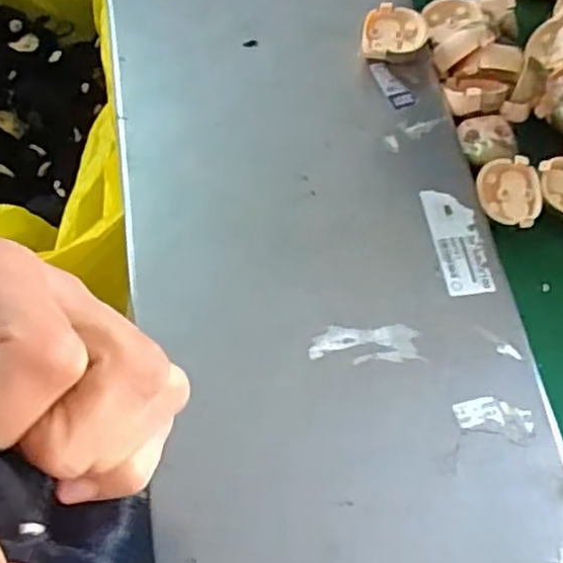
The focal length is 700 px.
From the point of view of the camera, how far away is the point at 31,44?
0.890m

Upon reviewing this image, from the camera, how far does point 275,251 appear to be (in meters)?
0.454

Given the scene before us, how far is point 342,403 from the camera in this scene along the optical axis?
411 millimetres

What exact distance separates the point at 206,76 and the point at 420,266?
21.0 centimetres

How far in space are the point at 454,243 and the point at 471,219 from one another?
0.076 ft

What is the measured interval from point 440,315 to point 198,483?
180 millimetres

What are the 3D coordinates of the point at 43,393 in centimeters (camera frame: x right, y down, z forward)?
(-5.9, 2.7, 17.0)

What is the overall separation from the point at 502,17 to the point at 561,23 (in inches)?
2.09

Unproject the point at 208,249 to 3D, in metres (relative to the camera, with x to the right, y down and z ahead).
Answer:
(-0.048, -0.021, 0.451)

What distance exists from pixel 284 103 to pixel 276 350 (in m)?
0.185

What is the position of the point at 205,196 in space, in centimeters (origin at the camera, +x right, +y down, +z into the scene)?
(-5.1, -5.6, 46.5)

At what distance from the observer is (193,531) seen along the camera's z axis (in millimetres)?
374

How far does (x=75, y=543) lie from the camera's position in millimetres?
211

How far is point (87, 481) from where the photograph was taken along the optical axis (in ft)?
0.675

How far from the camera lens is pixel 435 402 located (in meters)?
0.414

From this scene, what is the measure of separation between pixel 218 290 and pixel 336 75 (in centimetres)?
19.4

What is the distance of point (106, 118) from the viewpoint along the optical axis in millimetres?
681

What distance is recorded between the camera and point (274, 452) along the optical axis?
1.305 ft
